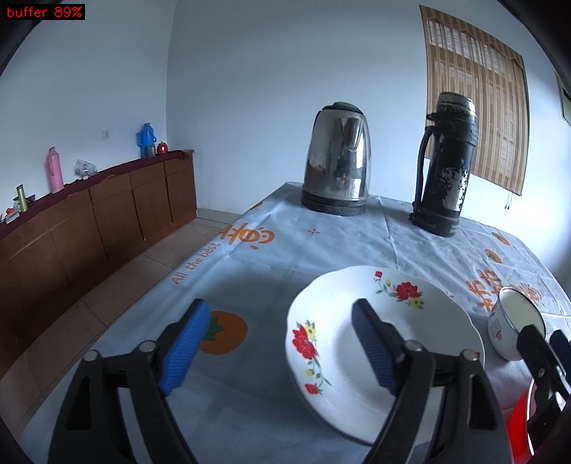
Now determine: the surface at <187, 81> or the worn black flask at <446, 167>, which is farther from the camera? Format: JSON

{"result": "surface at <187, 81>"}

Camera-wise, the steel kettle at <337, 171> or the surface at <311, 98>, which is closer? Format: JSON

{"result": "steel kettle at <337, 171>"}

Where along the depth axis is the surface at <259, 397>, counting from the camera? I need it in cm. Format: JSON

{"result_cm": 13.5}

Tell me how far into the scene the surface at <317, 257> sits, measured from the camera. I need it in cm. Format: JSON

{"result_cm": 30.8}

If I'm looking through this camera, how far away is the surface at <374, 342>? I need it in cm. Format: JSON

{"result_cm": 8.0}

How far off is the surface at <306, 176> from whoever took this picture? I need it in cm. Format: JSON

{"result_cm": 48.1}

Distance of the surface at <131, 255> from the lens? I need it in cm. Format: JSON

{"result_cm": 159.5}

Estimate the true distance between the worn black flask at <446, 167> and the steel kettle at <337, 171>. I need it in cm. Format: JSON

{"result_cm": 25.0}

